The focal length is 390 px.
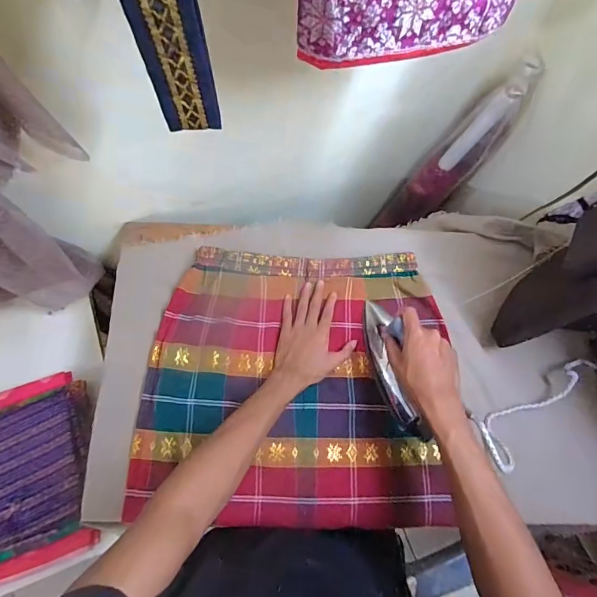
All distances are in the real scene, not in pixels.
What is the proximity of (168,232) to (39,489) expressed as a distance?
0.463 m

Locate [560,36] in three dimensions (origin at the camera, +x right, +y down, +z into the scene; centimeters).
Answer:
(40.4, -40.5, 60.5)

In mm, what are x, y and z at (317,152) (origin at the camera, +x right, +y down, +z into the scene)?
(35, -272, 730)

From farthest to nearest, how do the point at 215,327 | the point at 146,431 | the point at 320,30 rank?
the point at 215,327
the point at 146,431
the point at 320,30

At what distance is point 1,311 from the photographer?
0.751 meters

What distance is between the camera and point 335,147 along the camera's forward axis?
2.406 feet

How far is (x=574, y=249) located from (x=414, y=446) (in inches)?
13.66

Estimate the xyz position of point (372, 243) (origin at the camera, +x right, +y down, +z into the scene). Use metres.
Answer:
(0.137, -0.101, 0.721)

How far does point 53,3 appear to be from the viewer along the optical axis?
38.5 cm

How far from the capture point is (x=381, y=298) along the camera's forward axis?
666 millimetres

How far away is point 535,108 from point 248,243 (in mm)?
553

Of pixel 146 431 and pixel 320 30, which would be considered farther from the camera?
pixel 146 431

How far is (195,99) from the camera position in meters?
0.345

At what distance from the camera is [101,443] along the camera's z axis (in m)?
0.593

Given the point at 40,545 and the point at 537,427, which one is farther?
the point at 537,427

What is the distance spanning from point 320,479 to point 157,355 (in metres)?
0.310

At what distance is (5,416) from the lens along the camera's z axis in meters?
0.684

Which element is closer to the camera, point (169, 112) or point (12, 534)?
point (169, 112)

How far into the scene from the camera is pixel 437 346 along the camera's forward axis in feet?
1.695

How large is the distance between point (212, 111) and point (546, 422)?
73.8cm

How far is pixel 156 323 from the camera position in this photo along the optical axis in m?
0.650

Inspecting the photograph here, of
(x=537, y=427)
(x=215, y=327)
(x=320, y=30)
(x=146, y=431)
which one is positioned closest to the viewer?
(x=320, y=30)

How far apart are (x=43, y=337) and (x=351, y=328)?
607mm
